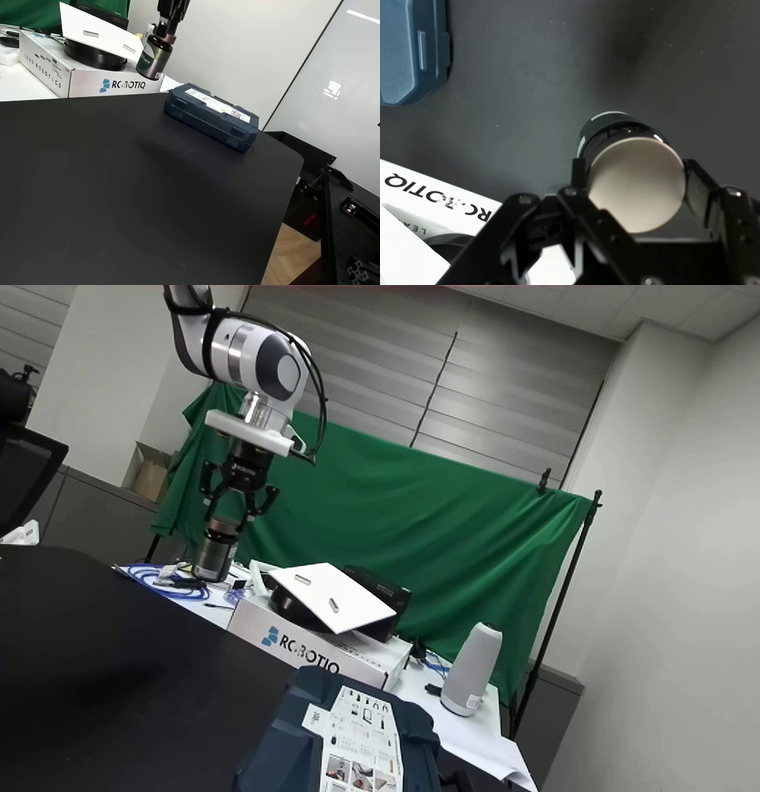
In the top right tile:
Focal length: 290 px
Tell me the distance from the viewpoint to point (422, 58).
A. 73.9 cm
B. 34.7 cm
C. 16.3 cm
B
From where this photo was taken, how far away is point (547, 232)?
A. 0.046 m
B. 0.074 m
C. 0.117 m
C
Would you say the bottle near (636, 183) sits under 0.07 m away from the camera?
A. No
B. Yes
A
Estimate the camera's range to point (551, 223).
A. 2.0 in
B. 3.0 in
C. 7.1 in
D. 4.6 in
D
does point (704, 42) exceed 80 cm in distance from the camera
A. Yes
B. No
B
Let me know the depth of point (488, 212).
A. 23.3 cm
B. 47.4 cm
B
